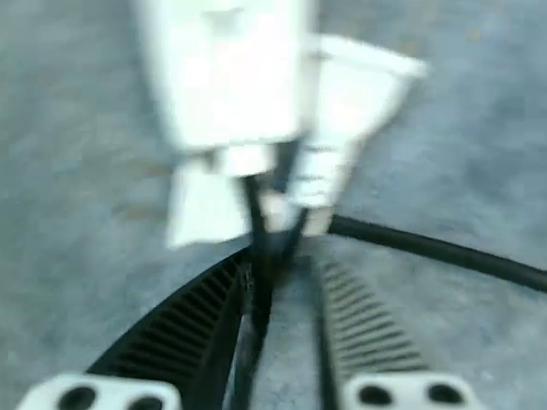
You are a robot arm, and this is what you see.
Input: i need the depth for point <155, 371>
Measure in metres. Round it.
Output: 0.08 m
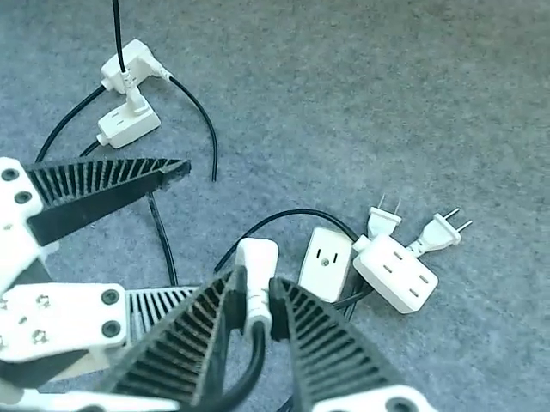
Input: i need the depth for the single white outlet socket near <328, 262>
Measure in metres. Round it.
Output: 0.26 m
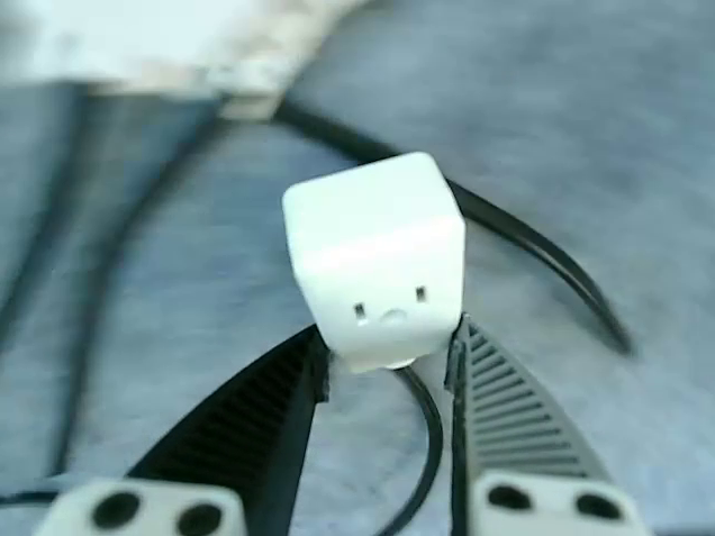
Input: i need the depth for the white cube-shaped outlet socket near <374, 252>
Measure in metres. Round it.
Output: 0.09 m
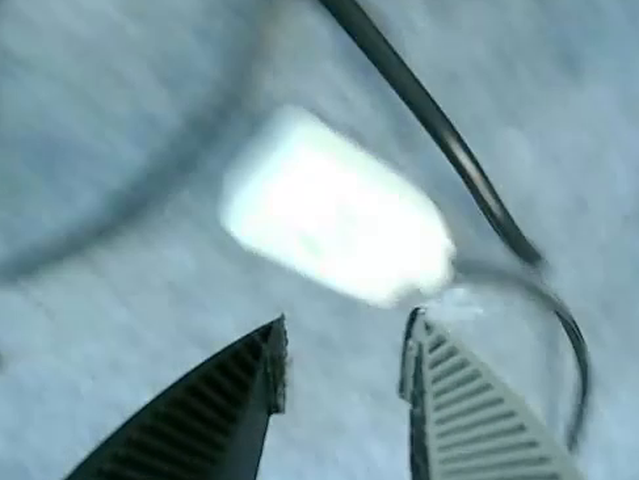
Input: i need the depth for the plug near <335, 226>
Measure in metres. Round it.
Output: 0.15 m
